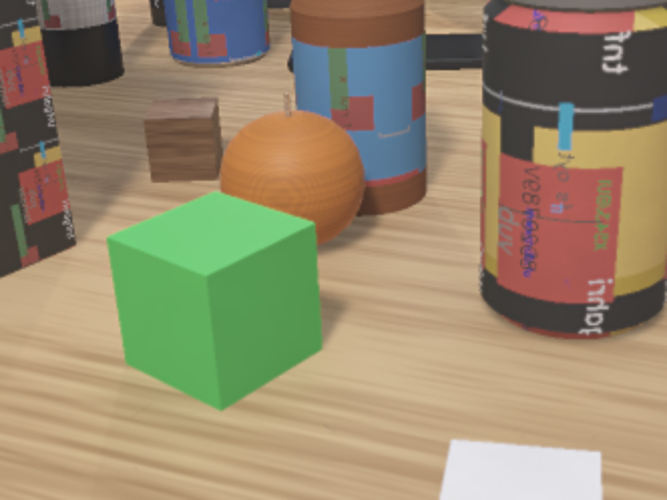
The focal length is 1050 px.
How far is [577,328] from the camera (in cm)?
37.8

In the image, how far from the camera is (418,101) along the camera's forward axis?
1.614 ft

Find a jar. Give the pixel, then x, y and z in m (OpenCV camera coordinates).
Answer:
(583, 129), at (0.083, -0.040, 0.346)

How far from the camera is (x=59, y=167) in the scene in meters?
0.47

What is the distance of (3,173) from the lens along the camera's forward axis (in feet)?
1.46

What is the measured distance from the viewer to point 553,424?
1.112 feet

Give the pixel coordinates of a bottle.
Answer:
[364,53]

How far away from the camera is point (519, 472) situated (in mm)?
247

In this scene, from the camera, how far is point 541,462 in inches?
9.84

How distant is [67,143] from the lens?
618 millimetres

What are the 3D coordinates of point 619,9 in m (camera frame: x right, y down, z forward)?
(0.091, -0.076, 0.332)

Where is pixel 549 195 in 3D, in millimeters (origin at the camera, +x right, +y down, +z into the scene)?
(74, -19, 360)
